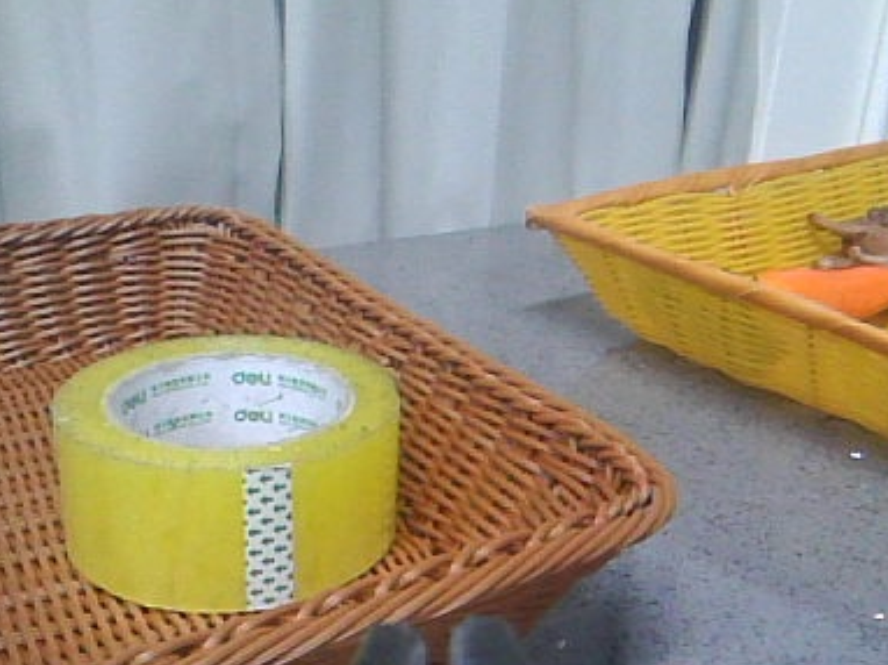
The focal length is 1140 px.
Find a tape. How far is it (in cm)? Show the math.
Pixel: (228, 461)
Endpoints: (59, 473), (396, 473)
Size in pixels = 396 - 59 = 337 px
True size ≈ 10.4 cm
Depth = focal length · true size / size in pixels = 1140 · 10.4 / 337 = 35.2 cm
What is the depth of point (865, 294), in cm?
59.5
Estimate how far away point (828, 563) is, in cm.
41.6
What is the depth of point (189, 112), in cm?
64.4
